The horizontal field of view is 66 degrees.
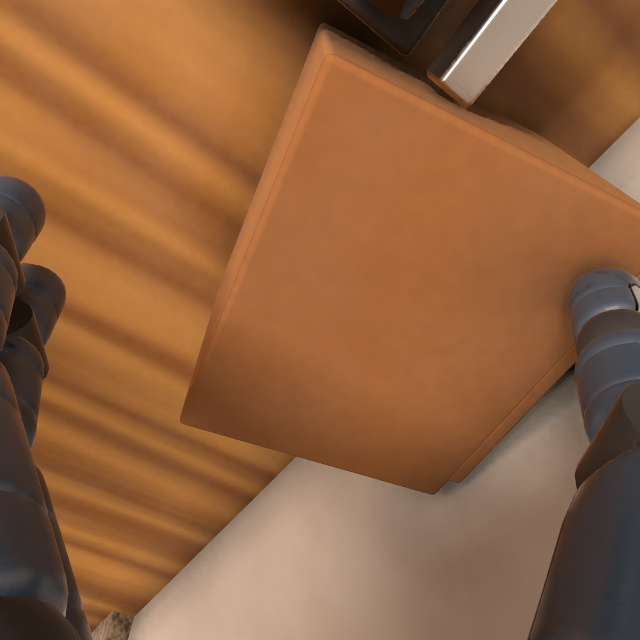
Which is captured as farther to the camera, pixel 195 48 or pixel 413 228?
pixel 195 48

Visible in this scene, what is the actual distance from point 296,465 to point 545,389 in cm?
18.8

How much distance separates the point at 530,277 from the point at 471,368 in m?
0.034

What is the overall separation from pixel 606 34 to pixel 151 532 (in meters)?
0.390

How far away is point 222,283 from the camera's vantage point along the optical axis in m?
0.210

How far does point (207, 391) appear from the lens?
0.506 ft

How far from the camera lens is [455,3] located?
0.575 feet

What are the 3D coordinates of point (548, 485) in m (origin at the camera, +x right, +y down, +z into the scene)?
(0.071, 0.052, 0.153)

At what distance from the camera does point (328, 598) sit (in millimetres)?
217

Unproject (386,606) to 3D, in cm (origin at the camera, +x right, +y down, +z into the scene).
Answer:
(2.5, 10.9, 18.6)

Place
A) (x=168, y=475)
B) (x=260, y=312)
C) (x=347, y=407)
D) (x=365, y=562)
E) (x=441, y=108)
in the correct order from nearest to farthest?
(x=441, y=108), (x=260, y=312), (x=347, y=407), (x=365, y=562), (x=168, y=475)

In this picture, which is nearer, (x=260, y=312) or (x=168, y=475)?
(x=260, y=312)

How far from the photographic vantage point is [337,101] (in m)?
0.106

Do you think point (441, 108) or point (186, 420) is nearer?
point (441, 108)

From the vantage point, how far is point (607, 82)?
19.1 cm

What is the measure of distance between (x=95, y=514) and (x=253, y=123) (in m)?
0.293

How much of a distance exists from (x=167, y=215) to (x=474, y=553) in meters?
0.182

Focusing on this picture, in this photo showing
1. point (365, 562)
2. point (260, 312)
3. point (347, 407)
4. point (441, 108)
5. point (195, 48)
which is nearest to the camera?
point (441, 108)

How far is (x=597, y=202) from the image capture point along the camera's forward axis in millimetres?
120

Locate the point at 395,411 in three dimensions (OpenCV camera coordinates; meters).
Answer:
(0.025, 0.030, 0.160)

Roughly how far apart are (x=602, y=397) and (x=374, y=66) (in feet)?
0.298

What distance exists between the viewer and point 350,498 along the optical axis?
0.240m

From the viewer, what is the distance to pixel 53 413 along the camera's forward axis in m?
0.289
